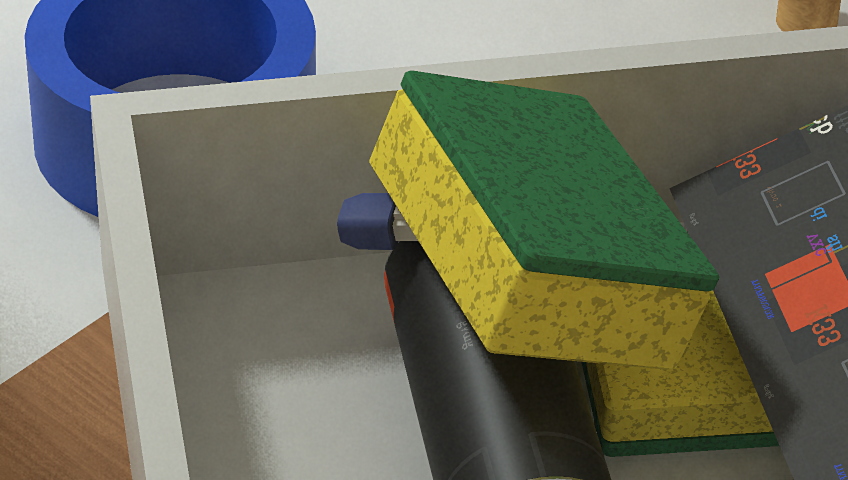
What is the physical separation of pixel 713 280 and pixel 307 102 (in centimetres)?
16.2

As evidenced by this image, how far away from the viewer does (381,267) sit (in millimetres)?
1005

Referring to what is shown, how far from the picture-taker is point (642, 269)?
0.866 metres

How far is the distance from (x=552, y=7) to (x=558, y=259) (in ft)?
0.958

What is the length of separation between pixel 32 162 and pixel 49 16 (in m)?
0.054

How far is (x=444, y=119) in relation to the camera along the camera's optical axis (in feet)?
2.969

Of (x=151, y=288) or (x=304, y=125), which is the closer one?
(x=151, y=288)

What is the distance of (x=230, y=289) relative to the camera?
3.263ft

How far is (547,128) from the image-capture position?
0.927m

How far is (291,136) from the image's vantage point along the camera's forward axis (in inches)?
38.15

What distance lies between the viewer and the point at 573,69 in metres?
0.975

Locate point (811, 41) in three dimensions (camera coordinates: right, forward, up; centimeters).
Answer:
(13.3, 98.9, 6.8)

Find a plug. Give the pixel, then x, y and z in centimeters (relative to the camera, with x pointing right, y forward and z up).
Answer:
(372, 222), at (-1.7, 93.5, 0.6)

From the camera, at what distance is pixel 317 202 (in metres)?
0.990

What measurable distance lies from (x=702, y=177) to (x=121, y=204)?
202 millimetres

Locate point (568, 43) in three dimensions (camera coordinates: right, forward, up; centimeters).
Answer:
(5.6, 111.0, 7.6)

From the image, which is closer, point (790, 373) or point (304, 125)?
point (790, 373)
